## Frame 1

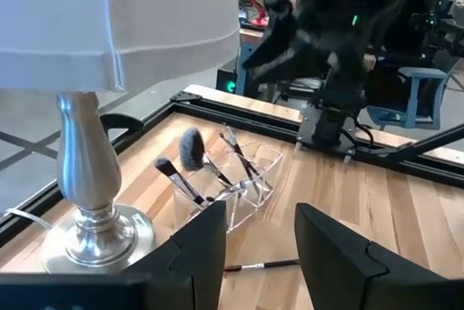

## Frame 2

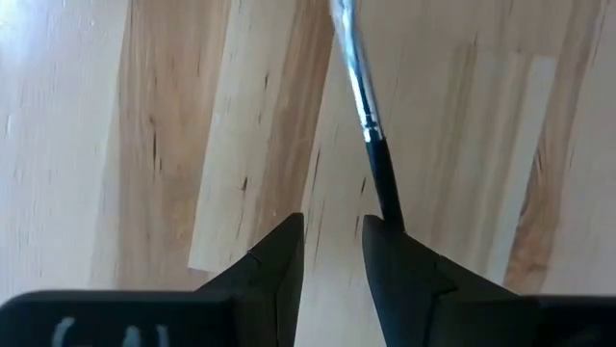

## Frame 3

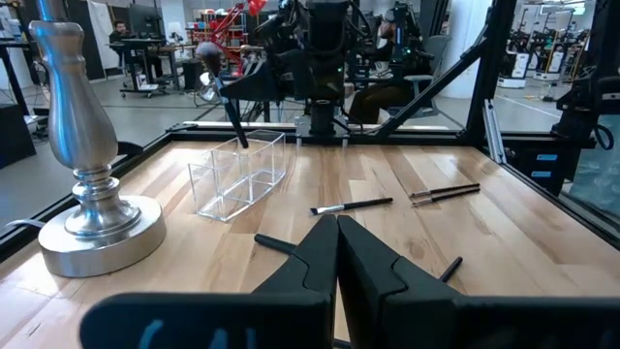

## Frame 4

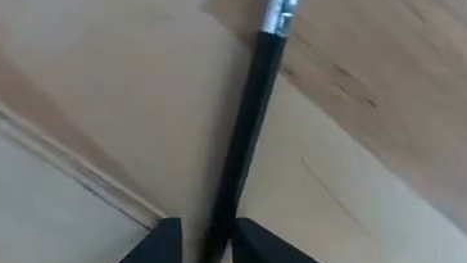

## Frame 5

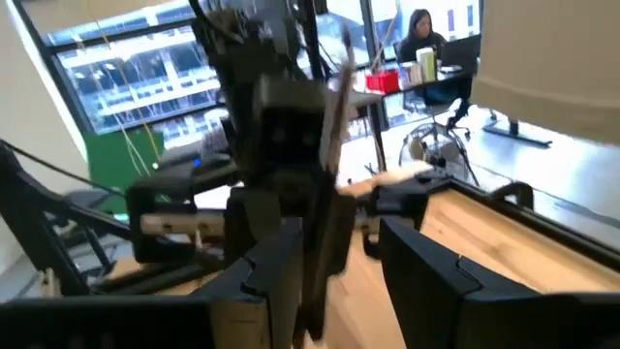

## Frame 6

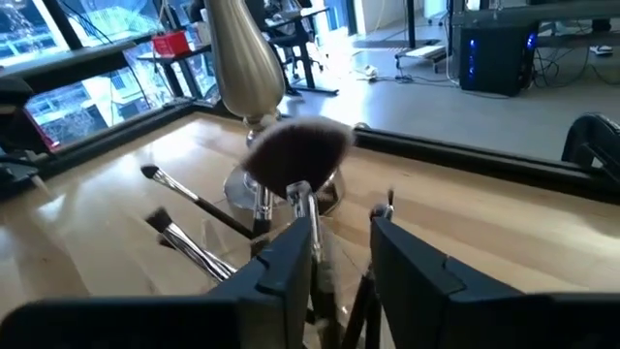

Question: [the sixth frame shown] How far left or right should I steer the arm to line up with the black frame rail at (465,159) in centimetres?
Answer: right 14.2

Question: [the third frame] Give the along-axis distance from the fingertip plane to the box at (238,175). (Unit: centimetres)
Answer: 40.3

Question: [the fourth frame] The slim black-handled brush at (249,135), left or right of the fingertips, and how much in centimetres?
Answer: right 0.6

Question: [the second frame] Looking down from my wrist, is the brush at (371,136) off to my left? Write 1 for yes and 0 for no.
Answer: 0

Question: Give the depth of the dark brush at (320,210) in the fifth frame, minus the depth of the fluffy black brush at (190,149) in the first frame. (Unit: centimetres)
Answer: -19.2

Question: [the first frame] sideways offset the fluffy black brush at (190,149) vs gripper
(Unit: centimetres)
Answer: left 7.3

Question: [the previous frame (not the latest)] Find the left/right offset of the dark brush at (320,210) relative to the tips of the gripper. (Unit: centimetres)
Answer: left 0.8

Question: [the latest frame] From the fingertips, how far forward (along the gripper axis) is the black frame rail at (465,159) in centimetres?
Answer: 21.1

